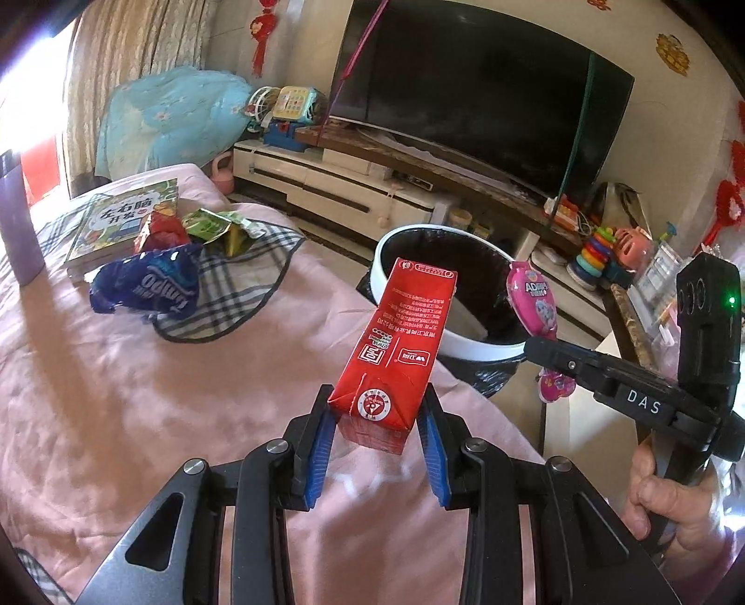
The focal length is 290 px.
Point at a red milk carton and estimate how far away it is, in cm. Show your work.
Location: (396, 335)
Edge pixels: (358, 341), (432, 366)
Apparent size = √((432 - 358)² + (366 - 341)²) = 78 px
True size ≈ 3.1 cm
Depth = focal length × true size / apparent size = 290 × 3.1 / 78 = 11.5 cm
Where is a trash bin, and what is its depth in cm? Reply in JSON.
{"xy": [470, 347], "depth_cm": 22.5}
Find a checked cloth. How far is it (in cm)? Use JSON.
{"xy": [242, 289], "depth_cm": 24.1}
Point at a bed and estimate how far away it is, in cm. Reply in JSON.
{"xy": [140, 396], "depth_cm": 14.8}
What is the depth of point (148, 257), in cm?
16.9
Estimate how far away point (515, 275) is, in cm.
18.6
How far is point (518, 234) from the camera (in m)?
1.047
